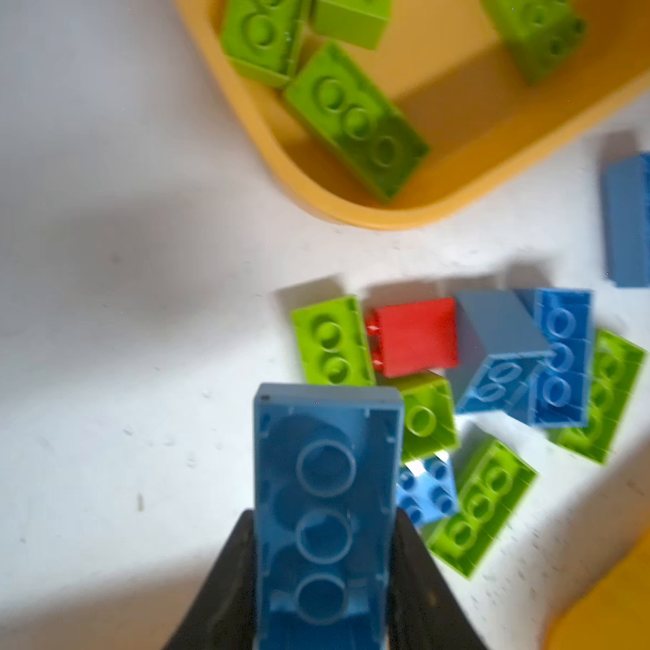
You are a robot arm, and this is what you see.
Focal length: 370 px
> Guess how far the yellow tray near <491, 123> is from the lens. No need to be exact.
19 cm from the camera.
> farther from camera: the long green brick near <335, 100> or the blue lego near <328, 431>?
The long green brick is deeper.
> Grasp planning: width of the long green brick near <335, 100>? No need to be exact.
3 cm, roughly.
